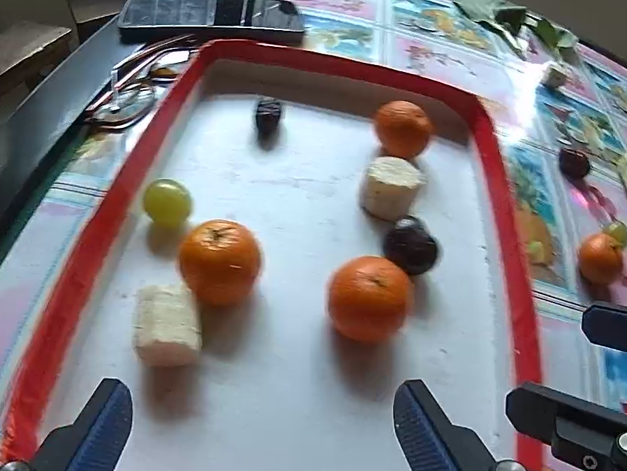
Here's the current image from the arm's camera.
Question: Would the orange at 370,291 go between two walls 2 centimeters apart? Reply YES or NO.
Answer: NO

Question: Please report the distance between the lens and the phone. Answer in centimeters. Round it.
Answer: 32 centimeters, roughly.

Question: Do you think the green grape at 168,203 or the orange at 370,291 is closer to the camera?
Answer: The orange is closer.

